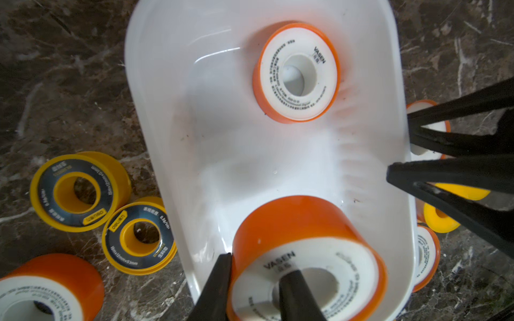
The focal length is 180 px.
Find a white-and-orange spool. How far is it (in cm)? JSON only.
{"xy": [297, 233], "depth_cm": 6.9}
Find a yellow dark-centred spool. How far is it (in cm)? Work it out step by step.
Pixel: (72, 215)
Edges: (73, 154), (88, 230)
Size in the image = √((88 − 73)² + (230 − 154)²) = 77 px
Real size ≈ 5.4 cm
Distance = focal length × real size ÷ size in the image = 180 × 5.4 ÷ 77 = 12.6 cm
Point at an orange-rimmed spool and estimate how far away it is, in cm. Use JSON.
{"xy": [59, 282], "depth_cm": 12.8}
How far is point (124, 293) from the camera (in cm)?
16.0
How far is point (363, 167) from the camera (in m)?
0.16
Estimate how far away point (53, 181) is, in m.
0.13
